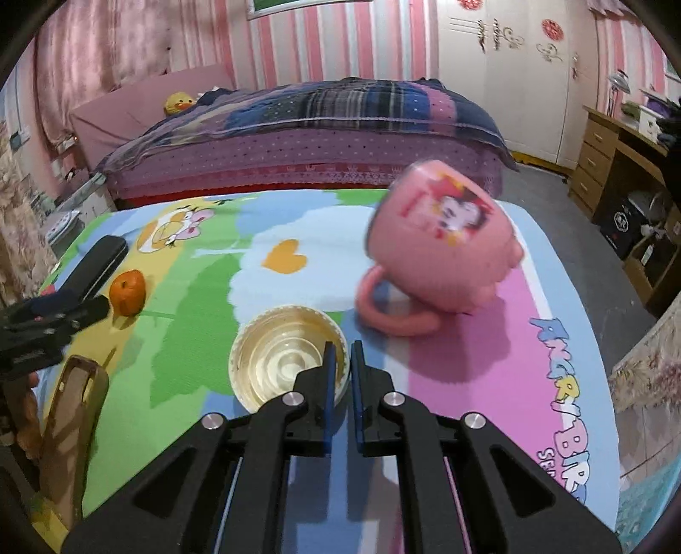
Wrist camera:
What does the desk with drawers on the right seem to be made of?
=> It seems to be made of wood.
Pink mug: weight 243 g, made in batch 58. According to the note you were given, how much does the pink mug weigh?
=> 243 g
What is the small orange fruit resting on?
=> The orange fruit is resting on the table with the colorful cartoon cover.
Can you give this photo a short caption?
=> Gripper over a colorful table in a bedroom
Compute the depth of the point at 285,362 in camera coordinates.
=> 123 mm
Please report the distance between the lens and pixel 237,214.
=> 241 mm
Between the orange at 128,292 and the pink mug at 443,252, which is at greater depth?
=> The orange
